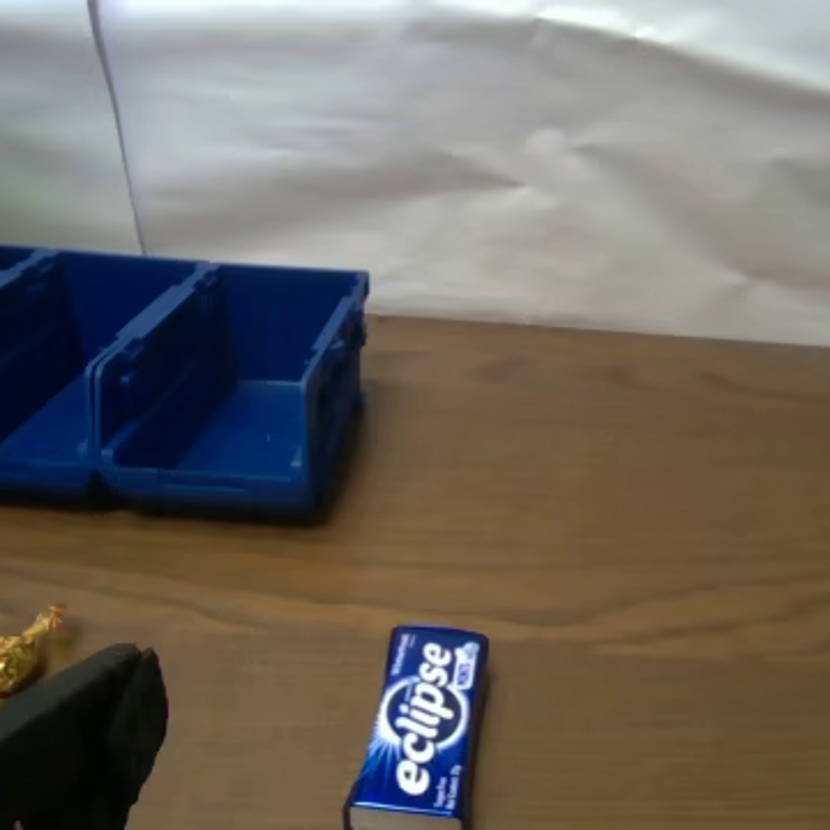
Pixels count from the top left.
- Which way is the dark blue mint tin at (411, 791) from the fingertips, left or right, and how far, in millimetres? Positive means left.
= 36
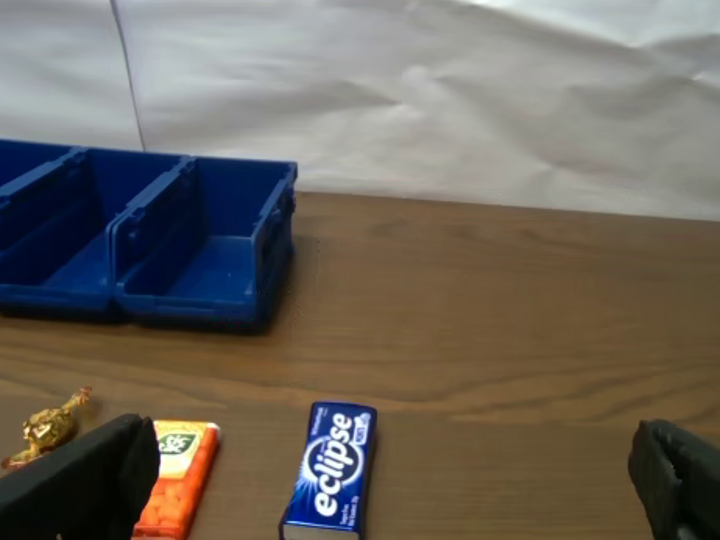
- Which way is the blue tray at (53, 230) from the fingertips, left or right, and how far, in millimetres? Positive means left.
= 287
